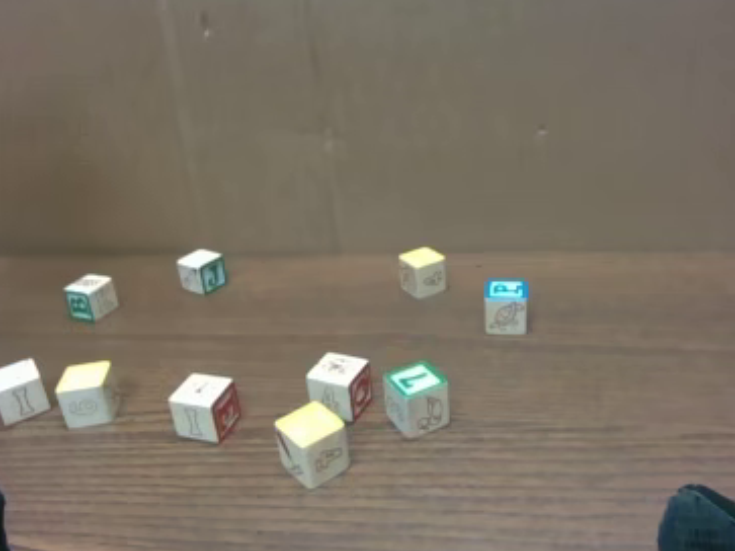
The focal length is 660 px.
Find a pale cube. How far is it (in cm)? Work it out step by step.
Pixel: (15, 381)
Edges: (8, 365), (28, 418)
Apparent size = √((28 − 8)² + (418 − 365)²) = 57 px
True size ≈ 3.9 cm
Depth = focal length × true size ÷ apparent size = 660 × 3.9 ÷ 57 = 45.2 cm
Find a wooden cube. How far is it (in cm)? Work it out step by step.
Pixel: (306, 430)
Edges: (296, 412), (331, 478)
Apparent size = √((331 − 296)² + (478 − 412)²) = 75 px
True size ≈ 4.1 cm
Depth = focal length × true size ÷ apparent size = 660 × 4.1 ÷ 75 = 36.1 cm
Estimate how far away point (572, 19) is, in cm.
53.1
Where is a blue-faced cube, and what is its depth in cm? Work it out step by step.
Pixel: (505, 290)
Edges: (506, 280), (506, 333)
Apparent size = 333 − 280 = 53 px
True size ≈ 3.9 cm
Depth = focal length × true size ÷ apparent size = 660 × 3.9 ÷ 53 = 48.6 cm
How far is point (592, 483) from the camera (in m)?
0.344
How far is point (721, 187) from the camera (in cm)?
56.1
